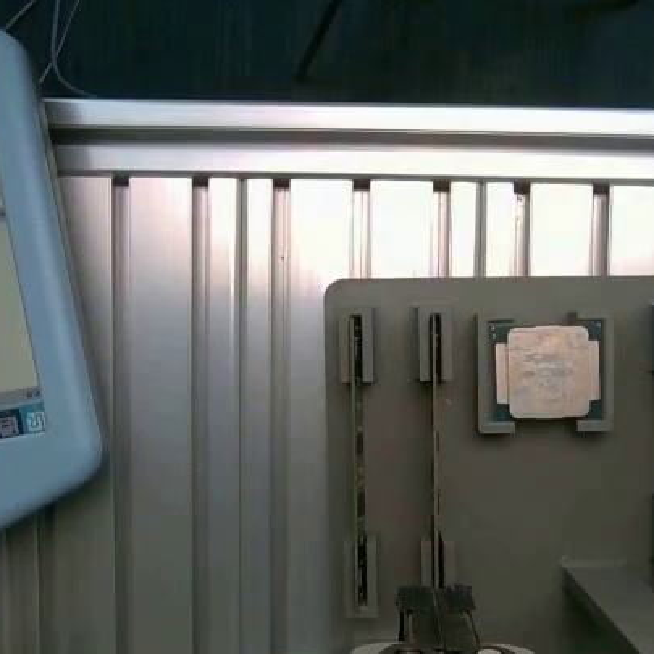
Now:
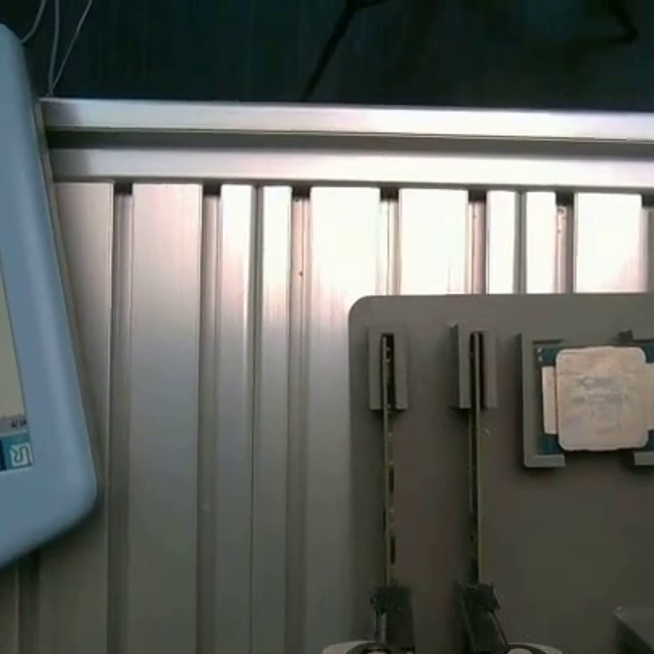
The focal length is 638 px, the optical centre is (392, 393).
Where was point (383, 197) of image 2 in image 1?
[356, 188]
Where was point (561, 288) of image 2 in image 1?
[518, 270]
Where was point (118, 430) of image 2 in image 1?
[121, 399]
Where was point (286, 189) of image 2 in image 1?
[268, 181]
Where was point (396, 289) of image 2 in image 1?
[368, 271]
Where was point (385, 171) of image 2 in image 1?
[357, 165]
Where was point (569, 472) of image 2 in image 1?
[520, 437]
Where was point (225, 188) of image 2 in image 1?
[212, 180]
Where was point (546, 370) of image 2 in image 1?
[499, 347]
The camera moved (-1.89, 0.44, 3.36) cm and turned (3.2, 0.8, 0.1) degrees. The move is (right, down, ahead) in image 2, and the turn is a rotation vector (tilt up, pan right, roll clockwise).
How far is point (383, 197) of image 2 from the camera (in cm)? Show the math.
Match in image 1: (356, 188)
Lens distortion: small
With the camera's turn undone = (356, 188) rotated by (-3.2, -0.8, -0.1) degrees = (347, 227)
Parallax in x = 347 - 383 = -36 px
Pixels from centre = 347 - 392 = -45 px
Depth = (focal length * move right - pixels from centre * move ahead) / parallax = (638 * (-1.89) - (-45) * 3.36) / (-36) = (-1205.82 - (-151.2)) / (-36) = -1054.62 / (-36) = 29.3 cm
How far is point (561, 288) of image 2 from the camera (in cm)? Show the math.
Match in image 1: (518, 270)
Lens distortion: small
With the camera's turn undone = (518, 270) rotated by (-3.2, -0.8, -0.1) degrees = (507, 307)
Parallax in x = 507 - 561 = -54 px
Pixels from centre = 507 - 392 = 115 px
Depth = (focal length * move right - pixels from centre * move ahead) / parallax = (638 * (-1.89) - 115 * 3.36) / (-54) = (-1205.82 - 386.4) / (-54) = -1592.22 / (-54) = 29.5 cm
